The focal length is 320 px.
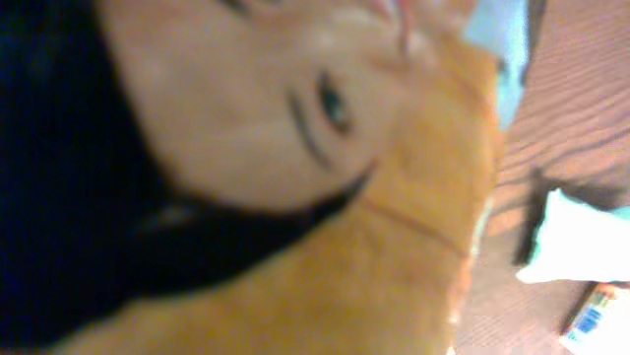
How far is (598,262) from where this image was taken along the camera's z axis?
0.316 metres

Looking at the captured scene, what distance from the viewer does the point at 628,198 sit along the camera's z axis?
334 millimetres

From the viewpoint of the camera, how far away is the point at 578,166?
313 millimetres

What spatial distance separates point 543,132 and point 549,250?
11.4cm

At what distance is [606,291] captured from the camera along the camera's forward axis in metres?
0.343

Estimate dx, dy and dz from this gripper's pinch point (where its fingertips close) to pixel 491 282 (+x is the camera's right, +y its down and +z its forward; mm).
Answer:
(173, 67, 210)

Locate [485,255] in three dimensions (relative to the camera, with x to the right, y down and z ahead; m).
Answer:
(0.164, 0.075, 0.299)

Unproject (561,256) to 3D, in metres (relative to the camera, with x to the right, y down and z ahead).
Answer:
(0.242, 0.078, 0.306)

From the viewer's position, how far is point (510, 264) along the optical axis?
0.307 m

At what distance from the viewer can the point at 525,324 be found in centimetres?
32.1

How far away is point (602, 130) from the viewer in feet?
1.032

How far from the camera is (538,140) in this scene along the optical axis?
11.69 inches

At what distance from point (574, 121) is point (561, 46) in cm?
7.2

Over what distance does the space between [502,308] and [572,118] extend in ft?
0.641

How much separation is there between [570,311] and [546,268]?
0.248 feet

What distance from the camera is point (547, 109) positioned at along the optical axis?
29.5 cm

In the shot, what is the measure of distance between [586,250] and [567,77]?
169 mm

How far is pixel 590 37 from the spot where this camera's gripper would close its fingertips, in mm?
368

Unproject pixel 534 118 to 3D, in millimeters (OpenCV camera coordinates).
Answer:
(205, -53, 292)

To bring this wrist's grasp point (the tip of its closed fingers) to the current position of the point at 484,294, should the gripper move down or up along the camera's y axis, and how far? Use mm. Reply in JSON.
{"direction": "down", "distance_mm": 79}
